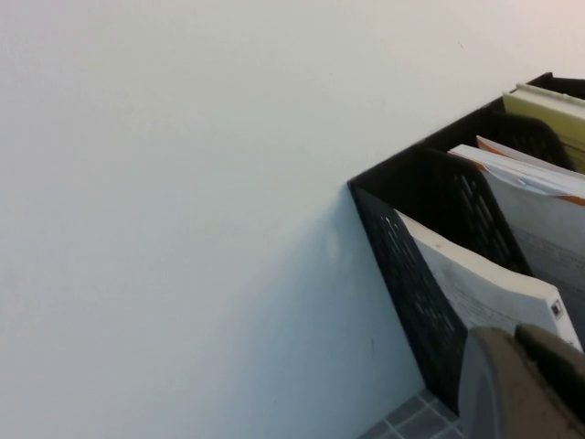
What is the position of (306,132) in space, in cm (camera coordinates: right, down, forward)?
(1.7, -9.2, 53.2)

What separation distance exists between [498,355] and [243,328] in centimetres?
47.5

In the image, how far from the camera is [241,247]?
0.532 meters

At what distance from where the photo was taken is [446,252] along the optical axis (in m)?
0.411

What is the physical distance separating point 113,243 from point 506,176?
338 mm

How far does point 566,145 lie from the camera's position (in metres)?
0.538

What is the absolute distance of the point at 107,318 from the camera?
493mm

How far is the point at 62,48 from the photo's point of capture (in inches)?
16.69

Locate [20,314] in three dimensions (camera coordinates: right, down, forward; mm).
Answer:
(-221, 72, 459)

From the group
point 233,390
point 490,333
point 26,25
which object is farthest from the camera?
point 233,390

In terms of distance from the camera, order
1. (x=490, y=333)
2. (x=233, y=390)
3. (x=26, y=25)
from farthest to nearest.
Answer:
(x=233, y=390), (x=26, y=25), (x=490, y=333)

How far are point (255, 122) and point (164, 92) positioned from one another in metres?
0.085

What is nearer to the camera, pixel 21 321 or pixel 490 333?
pixel 490 333

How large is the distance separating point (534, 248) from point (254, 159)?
0.864ft

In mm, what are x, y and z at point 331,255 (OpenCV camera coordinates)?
(45, 30, 579)

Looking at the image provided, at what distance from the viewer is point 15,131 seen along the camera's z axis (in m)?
0.424

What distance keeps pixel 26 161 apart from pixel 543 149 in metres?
0.461

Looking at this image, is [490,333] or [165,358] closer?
[490,333]

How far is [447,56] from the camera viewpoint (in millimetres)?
577

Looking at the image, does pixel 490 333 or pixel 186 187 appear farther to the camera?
pixel 186 187

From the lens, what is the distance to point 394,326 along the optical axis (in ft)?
2.110

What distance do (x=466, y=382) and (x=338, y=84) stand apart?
1.499 ft

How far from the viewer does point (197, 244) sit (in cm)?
51.2
